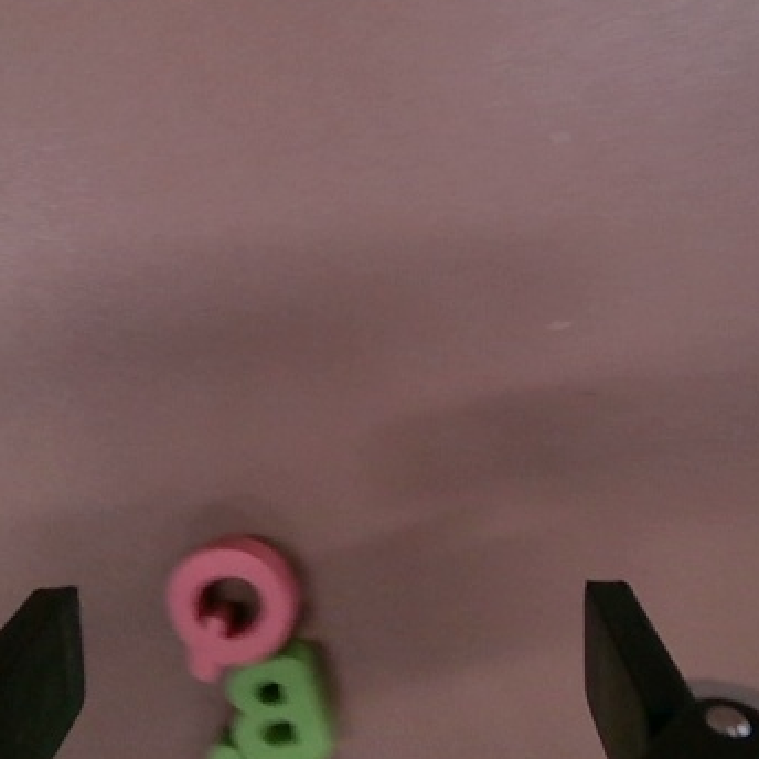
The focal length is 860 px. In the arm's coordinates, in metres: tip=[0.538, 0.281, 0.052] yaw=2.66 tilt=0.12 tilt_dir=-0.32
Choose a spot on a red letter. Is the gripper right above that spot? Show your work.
Red letter: pixel (234, 599)
Where the gripper would land: (370, 488)
Error right in the picture ~ -0.037 m
Error up in the picture ~ -0.032 m
Picture right, in the arm's axes = (cos(yaw), sin(yaw)) = (cos(2.66), sin(2.66)) = (-0.886, 0.463)
Picture up, in the arm's axes = (-sin(yaw), cos(yaw)) = (-0.463, -0.886)
Move = error right * picture right + error up * picture up = -0.037 * (-0.886, 0.463) + (-0.032) * (-0.463, -0.886) = (0.048, 0.011) m
New position = tip + move = (0.538, 0.281) + (0.048, 0.011) = (0.586, 0.292) m
Distance to move = sqrt(0.048**2 + 0.011**2) = 0.049 m
Lined up (within 0.02 m)? 0.049 >= 0.02, so no
